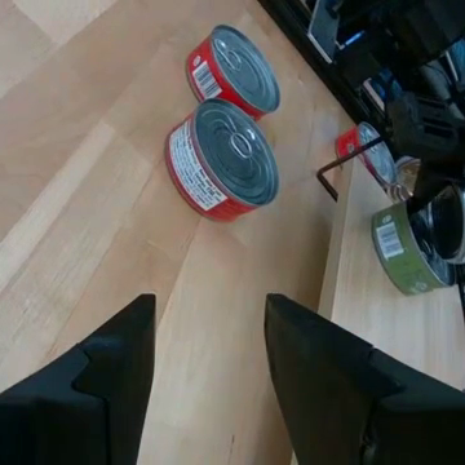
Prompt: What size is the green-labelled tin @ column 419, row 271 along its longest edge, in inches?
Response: 3.0 inches

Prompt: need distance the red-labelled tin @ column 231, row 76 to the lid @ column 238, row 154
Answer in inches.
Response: 3.2 inches

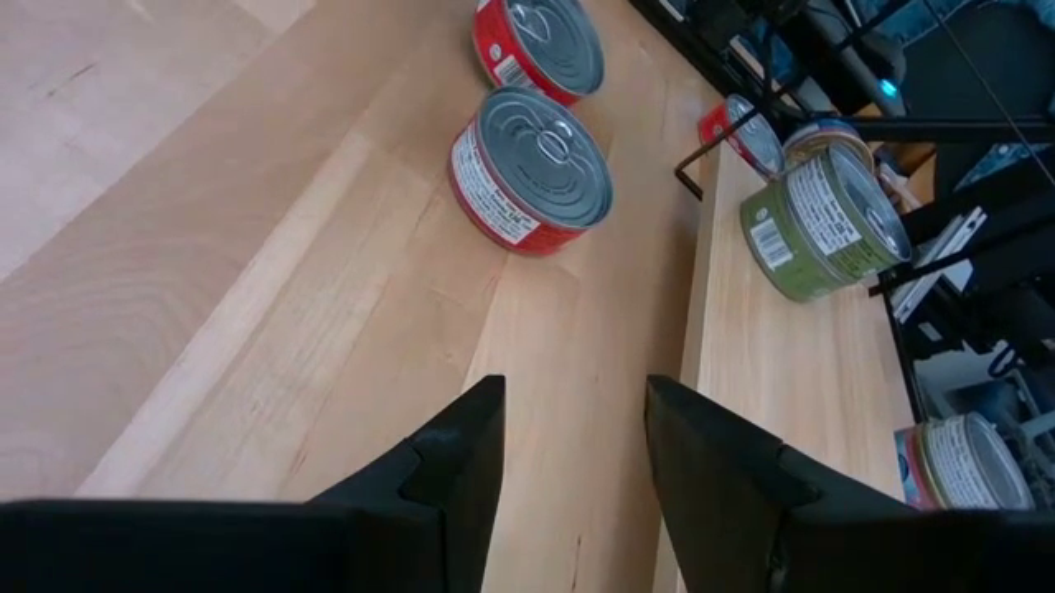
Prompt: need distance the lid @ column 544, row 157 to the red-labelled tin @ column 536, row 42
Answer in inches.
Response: 3.7 inches

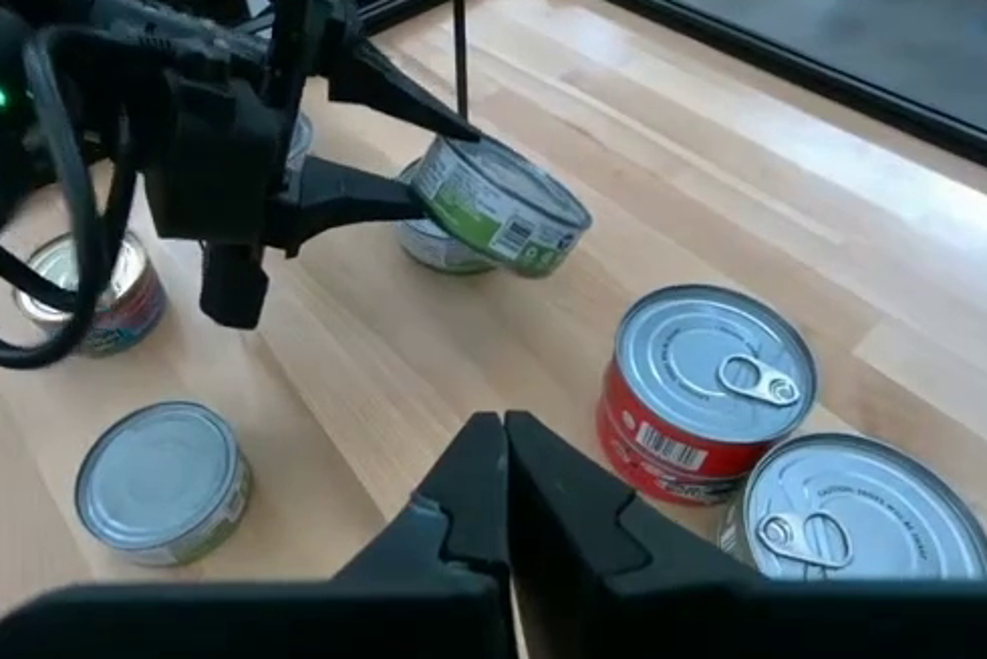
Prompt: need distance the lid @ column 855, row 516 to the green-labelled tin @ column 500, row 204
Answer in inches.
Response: 7.3 inches

